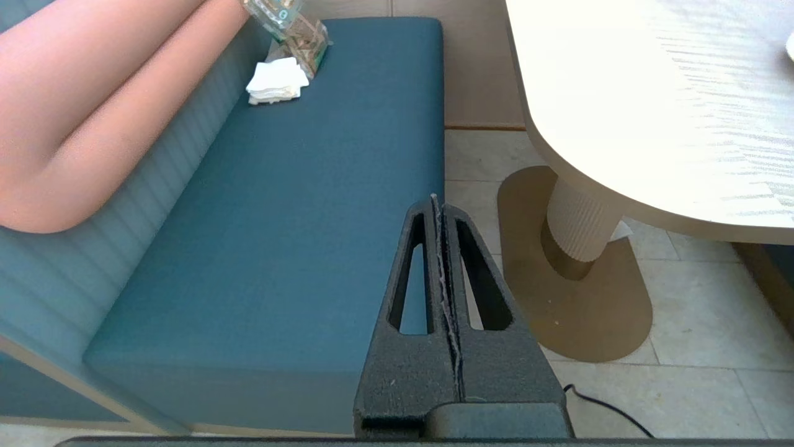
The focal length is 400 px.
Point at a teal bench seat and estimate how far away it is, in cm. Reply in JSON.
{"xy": [230, 340], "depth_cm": 60.1}
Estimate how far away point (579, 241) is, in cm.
103.9
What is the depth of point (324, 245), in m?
0.70
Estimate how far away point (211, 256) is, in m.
0.70
